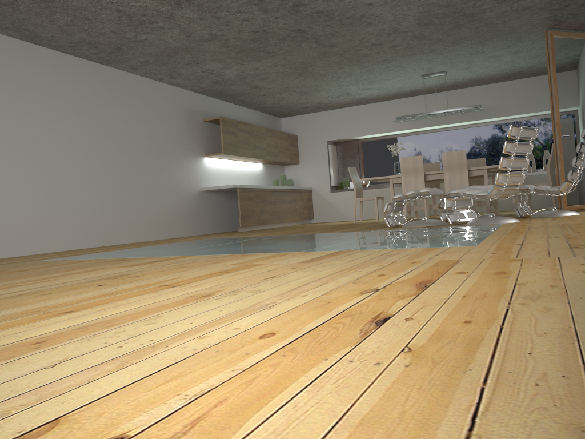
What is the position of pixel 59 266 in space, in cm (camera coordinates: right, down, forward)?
(-165, 44, 358)

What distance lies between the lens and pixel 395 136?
430 inches

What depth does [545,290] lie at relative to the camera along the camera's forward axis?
4.55 ft

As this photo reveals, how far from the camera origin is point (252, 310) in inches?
55.5

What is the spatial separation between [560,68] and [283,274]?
619 centimetres

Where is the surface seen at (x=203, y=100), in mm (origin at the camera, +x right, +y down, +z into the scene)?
(-1568, -1825, 8940)

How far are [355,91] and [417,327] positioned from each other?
879 cm

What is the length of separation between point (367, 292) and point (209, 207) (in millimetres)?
7501

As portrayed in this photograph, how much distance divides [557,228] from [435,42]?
3.92m

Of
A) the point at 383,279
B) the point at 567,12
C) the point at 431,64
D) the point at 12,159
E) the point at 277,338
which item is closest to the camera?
the point at 277,338

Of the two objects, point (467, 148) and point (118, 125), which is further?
point (467, 148)

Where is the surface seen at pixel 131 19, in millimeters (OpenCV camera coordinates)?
(-1730, -1978, 5429)

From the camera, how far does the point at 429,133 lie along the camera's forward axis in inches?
418

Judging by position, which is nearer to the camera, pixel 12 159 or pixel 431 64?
pixel 12 159

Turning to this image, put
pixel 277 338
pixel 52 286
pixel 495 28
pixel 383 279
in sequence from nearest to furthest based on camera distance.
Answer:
pixel 277 338 → pixel 383 279 → pixel 52 286 → pixel 495 28

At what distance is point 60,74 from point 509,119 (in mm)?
7995

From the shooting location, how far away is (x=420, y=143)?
35.1 feet

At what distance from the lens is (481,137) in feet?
33.4

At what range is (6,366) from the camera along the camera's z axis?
998 millimetres

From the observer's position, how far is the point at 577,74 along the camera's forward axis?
684 centimetres

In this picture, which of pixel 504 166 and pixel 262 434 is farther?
pixel 504 166

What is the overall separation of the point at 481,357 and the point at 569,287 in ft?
2.40

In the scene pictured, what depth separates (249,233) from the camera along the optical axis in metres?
7.56
